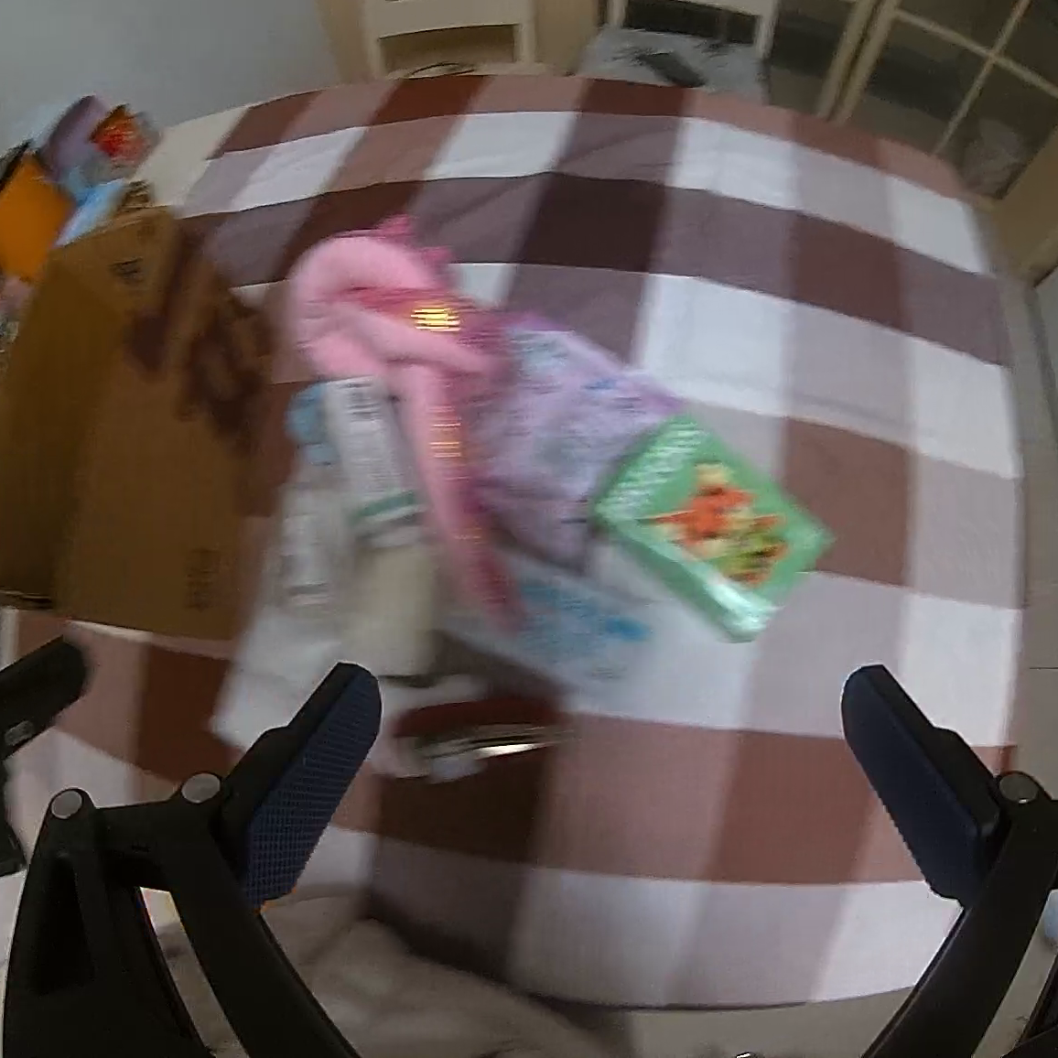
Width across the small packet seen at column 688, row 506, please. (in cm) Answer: 11.0 centimeters
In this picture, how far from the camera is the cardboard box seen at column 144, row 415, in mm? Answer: 207 millimeters
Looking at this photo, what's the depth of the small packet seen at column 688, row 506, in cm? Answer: 29.6 centimeters
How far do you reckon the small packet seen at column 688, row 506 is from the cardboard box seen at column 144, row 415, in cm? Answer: 29.2 centimeters
